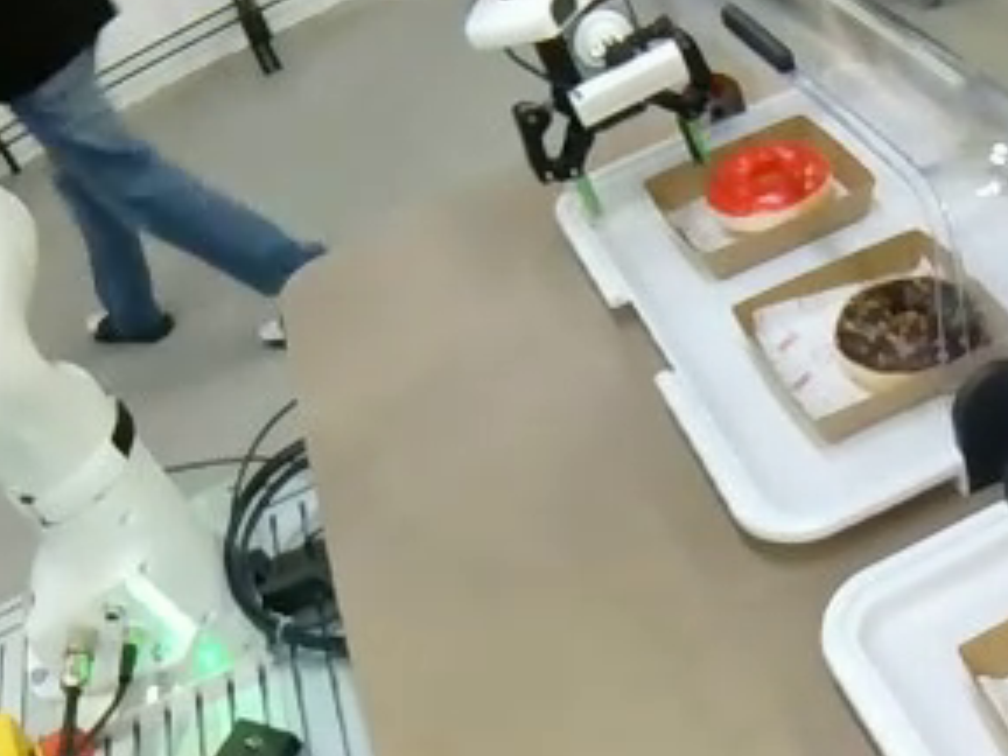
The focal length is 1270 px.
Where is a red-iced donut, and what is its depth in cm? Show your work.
Position in the image: (768, 187)
Edges: (712, 202), (829, 164)
Size in pixels = √((829 − 712)² + (202 − 164)²) = 123 px
True size ≈ 9.1 cm
Distance from the camera = focal length × true size / size in pixels = 1270 × 9.1 / 123 = 94.0 cm
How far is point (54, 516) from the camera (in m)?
0.94
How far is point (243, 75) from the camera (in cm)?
392.4
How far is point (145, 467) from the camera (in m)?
0.97
